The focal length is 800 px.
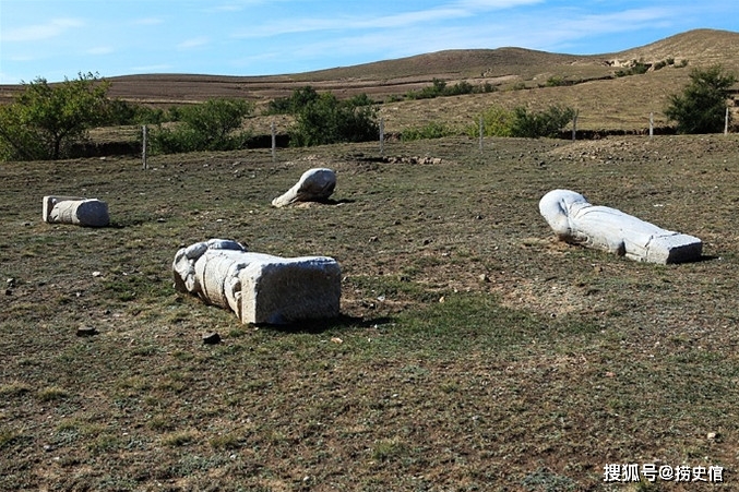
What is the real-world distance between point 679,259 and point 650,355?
3980 millimetres

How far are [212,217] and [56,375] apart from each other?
28.1 feet

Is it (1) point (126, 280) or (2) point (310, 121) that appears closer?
(1) point (126, 280)

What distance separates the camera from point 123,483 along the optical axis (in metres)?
5.13

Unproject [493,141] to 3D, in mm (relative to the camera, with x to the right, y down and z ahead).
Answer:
(4424, -3726, 28325)

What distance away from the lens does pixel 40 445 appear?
5.75 metres

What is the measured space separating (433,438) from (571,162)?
58.4 ft

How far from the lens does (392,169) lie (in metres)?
22.6

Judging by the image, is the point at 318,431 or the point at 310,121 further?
the point at 310,121

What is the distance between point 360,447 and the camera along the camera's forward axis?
554cm

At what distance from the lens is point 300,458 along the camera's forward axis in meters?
5.42

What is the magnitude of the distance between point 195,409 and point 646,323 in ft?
15.4

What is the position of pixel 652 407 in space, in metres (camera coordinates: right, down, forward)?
(2.15, 1.23, 6.06)

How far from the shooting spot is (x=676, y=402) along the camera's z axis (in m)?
6.18

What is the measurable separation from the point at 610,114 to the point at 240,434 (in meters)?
44.1

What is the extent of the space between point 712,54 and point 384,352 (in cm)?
8133

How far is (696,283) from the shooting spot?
32.0ft

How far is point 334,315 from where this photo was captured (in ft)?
28.6

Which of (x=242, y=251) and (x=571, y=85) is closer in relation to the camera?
(x=242, y=251)

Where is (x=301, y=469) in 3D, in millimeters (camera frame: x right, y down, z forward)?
(-447, 1479, 5266)

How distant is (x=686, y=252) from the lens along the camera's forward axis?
10.9 metres

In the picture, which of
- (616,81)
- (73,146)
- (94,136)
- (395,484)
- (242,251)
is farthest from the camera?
(616,81)

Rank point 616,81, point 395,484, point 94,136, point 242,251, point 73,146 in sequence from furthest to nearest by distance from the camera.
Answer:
point 616,81
point 94,136
point 73,146
point 242,251
point 395,484
